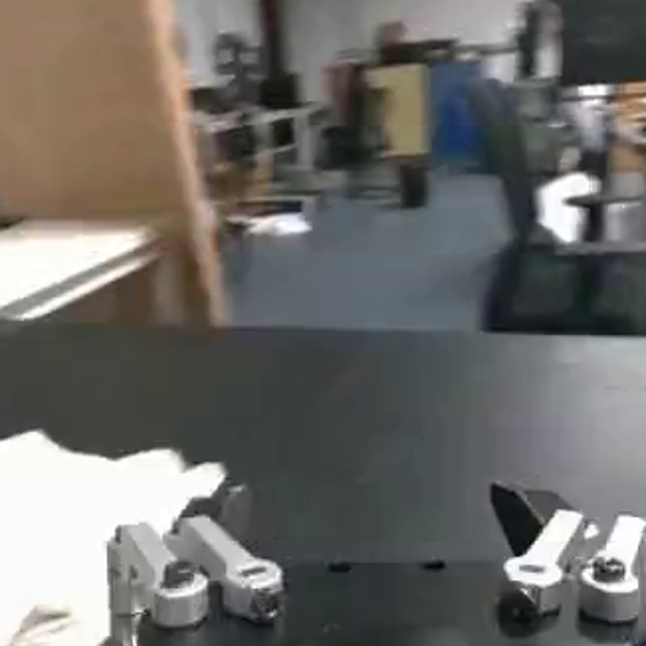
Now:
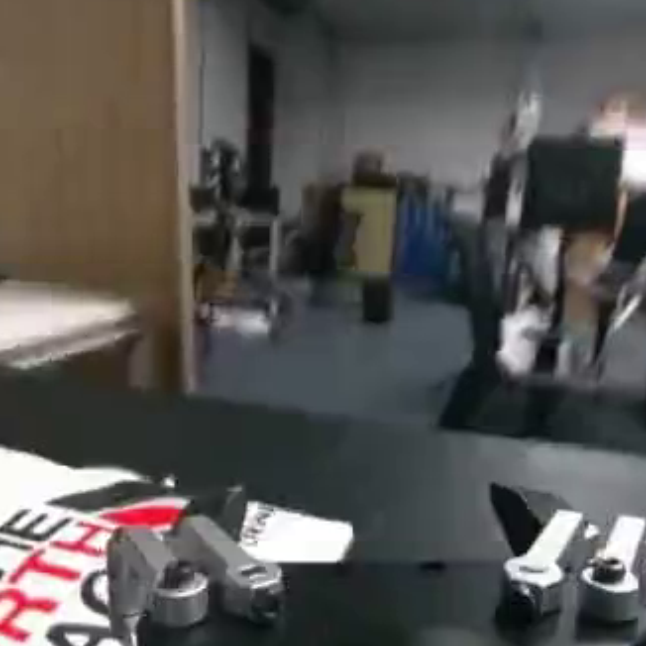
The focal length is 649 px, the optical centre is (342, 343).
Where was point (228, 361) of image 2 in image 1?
[265, 269]
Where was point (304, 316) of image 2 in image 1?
[340, 209]
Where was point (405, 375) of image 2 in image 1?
[450, 257]
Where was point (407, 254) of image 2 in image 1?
[443, 128]
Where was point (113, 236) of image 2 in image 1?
[122, 159]
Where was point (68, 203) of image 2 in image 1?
[70, 130]
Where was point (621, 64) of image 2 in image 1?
out of view
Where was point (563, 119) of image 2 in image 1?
out of view
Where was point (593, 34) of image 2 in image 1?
out of view
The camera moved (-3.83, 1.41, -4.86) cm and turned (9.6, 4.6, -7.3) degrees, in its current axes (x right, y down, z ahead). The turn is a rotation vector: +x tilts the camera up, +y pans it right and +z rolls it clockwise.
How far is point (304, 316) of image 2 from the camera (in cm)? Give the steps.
Same point in image 1: (340, 209)
Lens distortion: small
Corrected for the turn = (340, 209) rotated by (-9.6, -4.6, 7.3) degrees = (298, 317)
Disparity in x = 298 - 304 = -6 px, too small to triangulate
Depth: about 534.7 cm
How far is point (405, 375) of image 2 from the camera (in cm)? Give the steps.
Same point in image 1: (450, 257)
Lens distortion: small
Corrected for the turn = (450, 257) rotated by (-9.6, -4.6, 7.3) degrees = (400, 377)
Disparity in x = 400 - 405 = -5 px, too small to triangulate
Depth: about 391.2 cm
